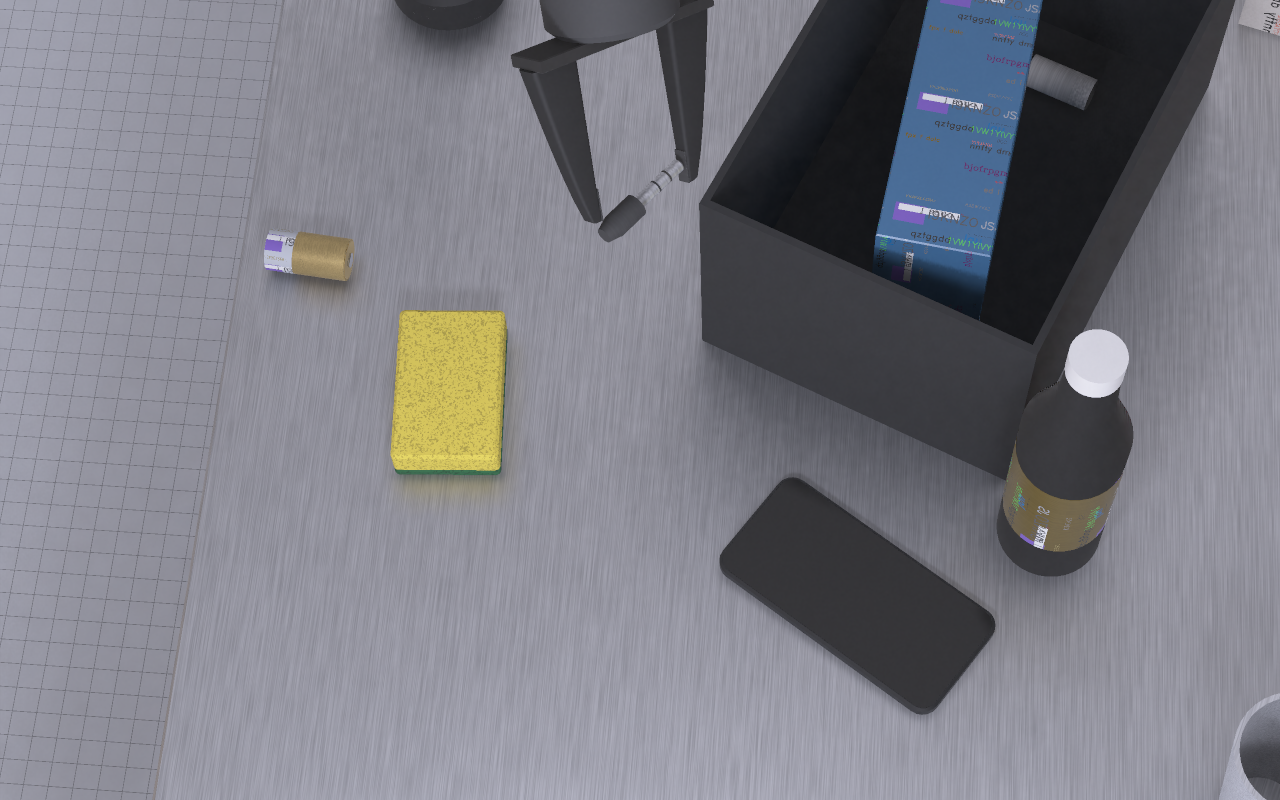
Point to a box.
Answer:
(956,149)

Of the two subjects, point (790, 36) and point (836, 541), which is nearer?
point (836, 541)

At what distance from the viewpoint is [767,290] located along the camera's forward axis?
4.882ft

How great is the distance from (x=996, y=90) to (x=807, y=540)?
0.913 ft

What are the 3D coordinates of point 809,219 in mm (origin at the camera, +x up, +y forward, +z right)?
(110, 1620, 104)

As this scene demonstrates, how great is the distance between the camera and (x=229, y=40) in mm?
2617

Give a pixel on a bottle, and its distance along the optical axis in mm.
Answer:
[1068, 461], 1386 mm

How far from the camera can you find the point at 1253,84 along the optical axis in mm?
1654

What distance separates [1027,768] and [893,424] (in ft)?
0.717

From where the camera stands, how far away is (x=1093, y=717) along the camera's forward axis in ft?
4.877

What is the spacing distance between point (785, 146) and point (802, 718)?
33.3cm

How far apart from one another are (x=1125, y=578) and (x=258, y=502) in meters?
0.505

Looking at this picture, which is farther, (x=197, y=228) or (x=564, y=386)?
(x=197, y=228)

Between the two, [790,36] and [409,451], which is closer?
[409,451]

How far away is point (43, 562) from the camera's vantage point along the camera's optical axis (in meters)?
2.392

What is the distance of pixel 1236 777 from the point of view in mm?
1362

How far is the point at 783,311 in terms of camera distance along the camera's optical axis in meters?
1.501

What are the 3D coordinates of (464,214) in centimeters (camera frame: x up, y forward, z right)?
(11.4, 163.3, -10.8)

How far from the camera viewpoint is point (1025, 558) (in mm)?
1509
